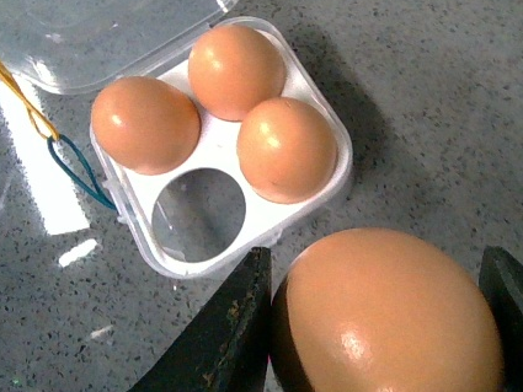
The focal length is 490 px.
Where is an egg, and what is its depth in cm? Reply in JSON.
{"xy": [387, 342], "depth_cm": 7.8}
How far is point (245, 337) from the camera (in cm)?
7.6
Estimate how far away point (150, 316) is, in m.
0.232
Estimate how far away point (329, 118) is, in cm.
20.7
